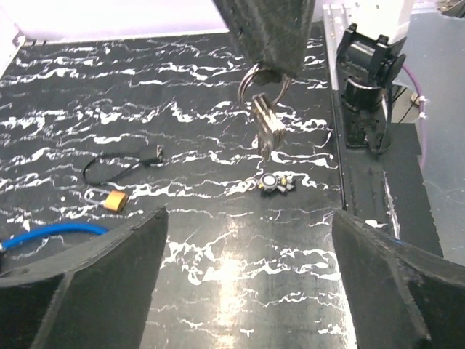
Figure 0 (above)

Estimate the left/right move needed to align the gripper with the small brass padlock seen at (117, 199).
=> 20.8 cm left
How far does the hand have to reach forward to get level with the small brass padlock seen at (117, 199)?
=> 20.2 cm
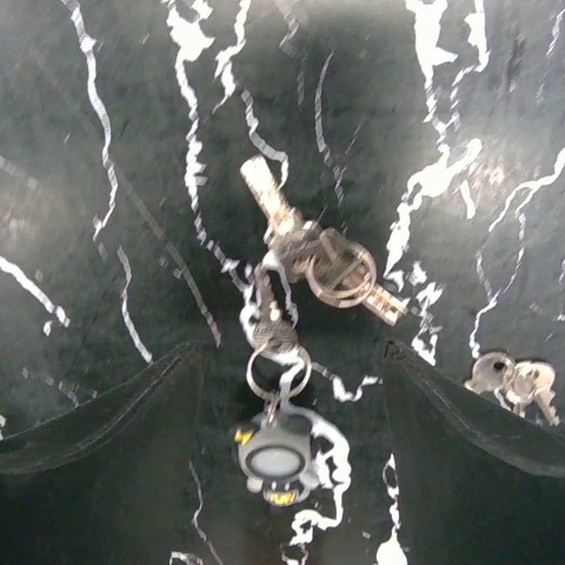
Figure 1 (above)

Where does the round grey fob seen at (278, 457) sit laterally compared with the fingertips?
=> 0.5 cm left
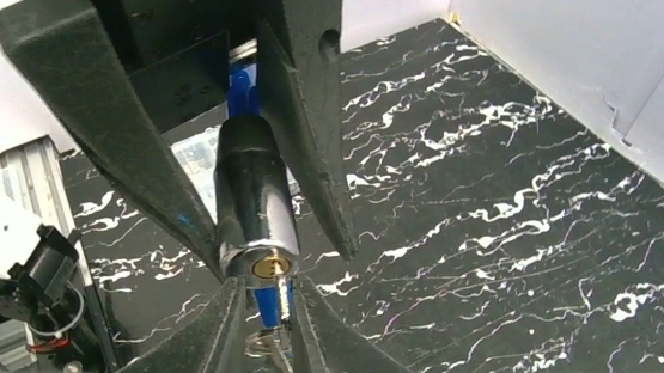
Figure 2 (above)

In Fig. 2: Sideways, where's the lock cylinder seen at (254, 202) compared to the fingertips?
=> 0.4 cm left
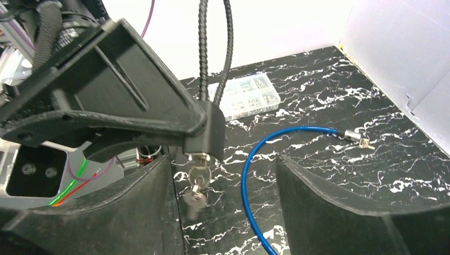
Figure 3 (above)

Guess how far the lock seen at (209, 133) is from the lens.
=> 12.7 cm
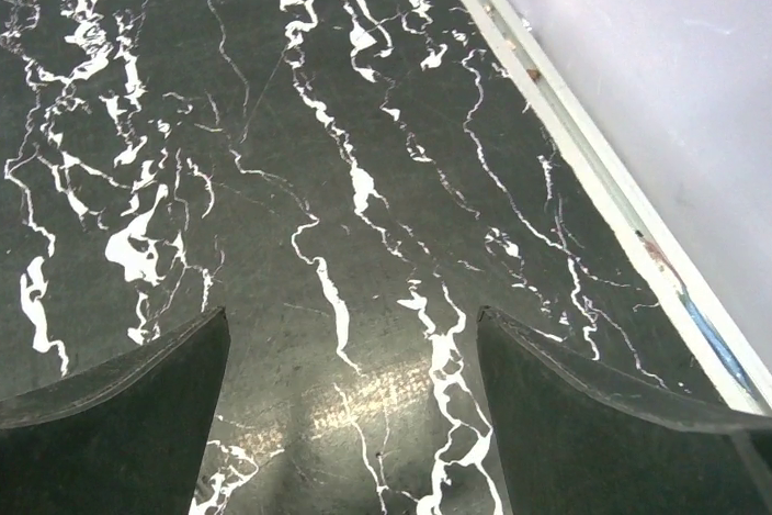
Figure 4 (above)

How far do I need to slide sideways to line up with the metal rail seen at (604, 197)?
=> 13.5 cm right
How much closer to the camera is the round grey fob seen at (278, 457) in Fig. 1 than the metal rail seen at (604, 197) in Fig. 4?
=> 7.1 cm
